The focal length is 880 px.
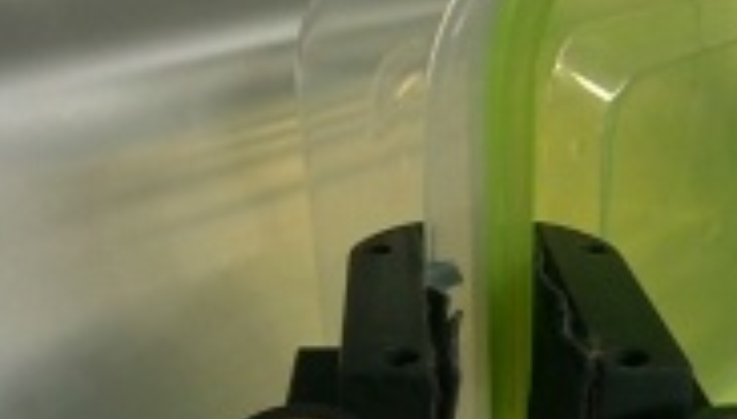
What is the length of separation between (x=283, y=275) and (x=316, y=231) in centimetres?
1.1

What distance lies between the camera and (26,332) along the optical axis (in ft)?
0.427

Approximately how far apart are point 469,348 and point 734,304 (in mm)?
115

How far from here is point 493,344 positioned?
0.094 metres

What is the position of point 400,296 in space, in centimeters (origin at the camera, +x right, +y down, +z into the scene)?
(0.3, 0.9, 9.1)

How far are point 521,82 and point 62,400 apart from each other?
3.24 inches

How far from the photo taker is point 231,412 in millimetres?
138

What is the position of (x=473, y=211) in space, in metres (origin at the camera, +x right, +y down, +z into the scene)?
(0.011, 0.000, 0.092)

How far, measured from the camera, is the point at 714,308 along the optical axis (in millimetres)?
183

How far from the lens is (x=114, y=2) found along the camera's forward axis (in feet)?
0.557

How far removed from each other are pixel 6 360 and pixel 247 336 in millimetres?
38

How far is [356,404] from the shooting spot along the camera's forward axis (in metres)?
0.077

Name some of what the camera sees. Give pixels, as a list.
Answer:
- container (726,94)

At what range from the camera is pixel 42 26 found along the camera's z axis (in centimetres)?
16.0

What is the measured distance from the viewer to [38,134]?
0.485ft
